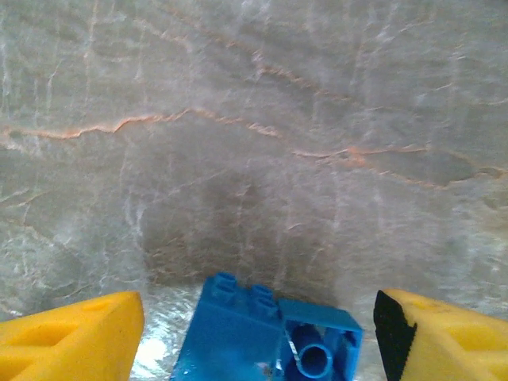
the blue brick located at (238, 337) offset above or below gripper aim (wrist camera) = Down 2 cm
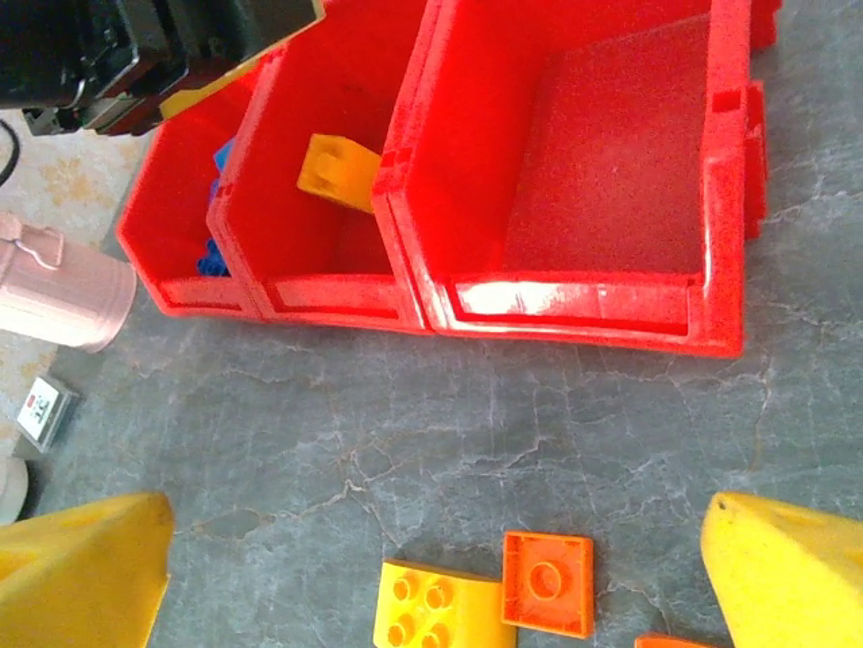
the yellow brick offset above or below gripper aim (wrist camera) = Down 11 cm
